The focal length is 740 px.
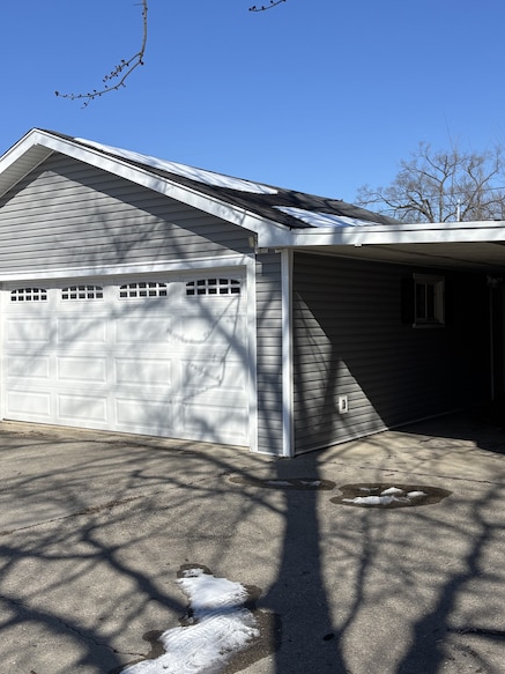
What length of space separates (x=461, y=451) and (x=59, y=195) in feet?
20.9

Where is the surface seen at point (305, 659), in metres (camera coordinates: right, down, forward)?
(0.25, 1.51, 3.50)

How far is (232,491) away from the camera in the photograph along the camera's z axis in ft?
21.9

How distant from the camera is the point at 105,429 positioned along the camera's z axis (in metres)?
10.1

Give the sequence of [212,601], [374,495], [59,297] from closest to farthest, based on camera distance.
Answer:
[212,601], [374,495], [59,297]

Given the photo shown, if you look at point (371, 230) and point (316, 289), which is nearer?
point (371, 230)

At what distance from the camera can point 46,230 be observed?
1062 cm

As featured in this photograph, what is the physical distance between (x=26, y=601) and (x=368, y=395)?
6.11 metres

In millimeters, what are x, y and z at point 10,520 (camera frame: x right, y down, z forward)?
(-1899, 1443, 5880)

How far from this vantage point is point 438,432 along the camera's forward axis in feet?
32.6

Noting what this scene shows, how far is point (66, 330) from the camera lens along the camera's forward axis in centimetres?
1056

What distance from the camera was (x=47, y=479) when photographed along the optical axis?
730 centimetres

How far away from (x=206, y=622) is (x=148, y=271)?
19.7 feet

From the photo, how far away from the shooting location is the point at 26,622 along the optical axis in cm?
396

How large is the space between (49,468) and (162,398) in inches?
78.7

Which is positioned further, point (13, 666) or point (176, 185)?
point (176, 185)

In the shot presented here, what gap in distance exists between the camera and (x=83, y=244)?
1010cm

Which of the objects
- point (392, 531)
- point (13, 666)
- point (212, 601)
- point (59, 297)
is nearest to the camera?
point (13, 666)

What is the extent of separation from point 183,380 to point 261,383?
1.34 metres

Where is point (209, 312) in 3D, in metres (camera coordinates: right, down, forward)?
(-0.51, -0.30, 8.88)

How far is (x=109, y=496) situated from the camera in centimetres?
656

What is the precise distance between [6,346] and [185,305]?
150 inches

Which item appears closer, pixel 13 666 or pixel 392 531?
pixel 13 666
